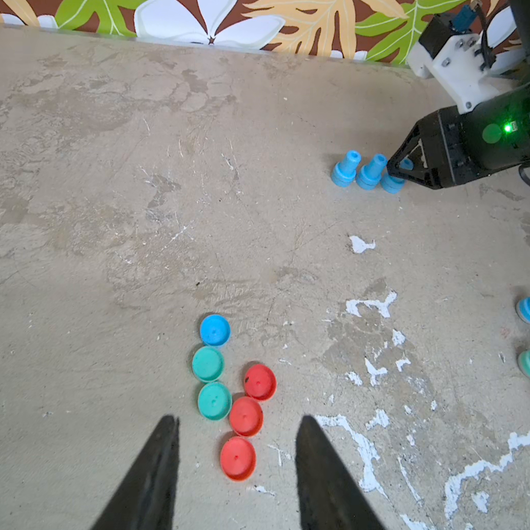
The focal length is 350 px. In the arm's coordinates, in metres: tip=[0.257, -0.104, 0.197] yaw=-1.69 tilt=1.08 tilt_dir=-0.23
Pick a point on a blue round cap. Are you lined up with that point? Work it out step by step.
Blue round cap: at (215, 328)
Where the gripper would land if it went straight down: (188, 470)
Gap right in the image ≈ 0.016 m
Gap up in the image ≈ 0.098 m
Image right, in the arm's axes = (cos(yaw), sin(yaw)) = (cos(-1.69), sin(-1.69)) = (-0.119, -0.993)
Image up, in the arm's axes = (-sin(yaw), cos(yaw)) = (0.993, -0.119)
Move = gap right × image right + gap up × image up = 0.016 × (-0.119, -0.993) + 0.098 × (0.993, -0.119) = (0.095, -0.028) m
New position = tip + move = (0.257, -0.104) + (0.095, -0.028) = (0.352, -0.132) m
Distance to move = √(0.095² + (-0.028)²) = 0.099 m
Lined up (within 0.02 m)? 0.099 ≥ 0.02, so no
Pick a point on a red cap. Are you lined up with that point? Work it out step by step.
Red cap: at (239, 450)
Where the gripper would land if it went straight down: (188, 470)
Gap right in the image ≈ 0.037 m
Gap up in the image ≈ 0.012 m
Image right, in the arm's axes = (cos(yaw), sin(yaw)) = (cos(-1.69), sin(-1.69)) = (-0.119, -0.993)
Image up, in the arm's axes = (-sin(yaw), cos(yaw)) = (0.993, -0.119)
Move = gap right × image right + gap up × image up = 0.037 × (-0.119, -0.993) + 0.012 × (0.993, -0.119) = (0.008, -0.038) m
New position = tip + move = (0.257, -0.104) + (0.008, -0.038) = (0.265, -0.142) m
Distance to move = √(0.008² + (-0.038)²) = 0.039 m
Lined up (within 0.02 m)? 0.039 ≥ 0.02, so no
